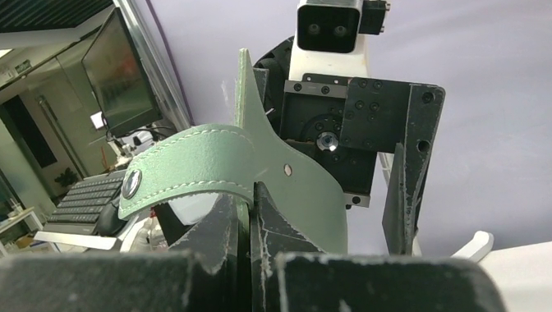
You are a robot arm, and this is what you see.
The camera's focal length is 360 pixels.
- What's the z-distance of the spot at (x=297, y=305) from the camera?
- 3.2 centimeters
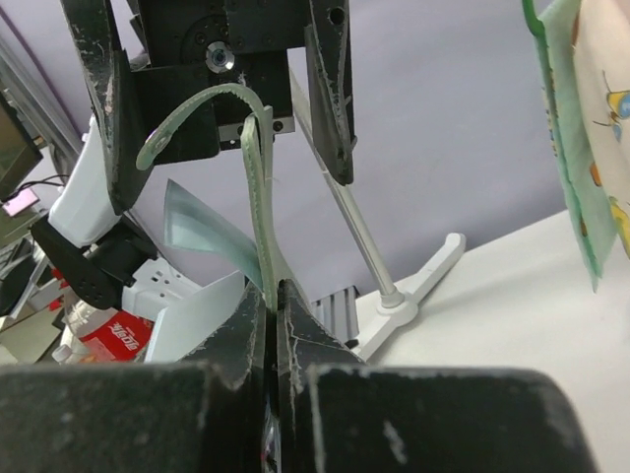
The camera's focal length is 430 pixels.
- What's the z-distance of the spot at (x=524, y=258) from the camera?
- 65.3 centimeters
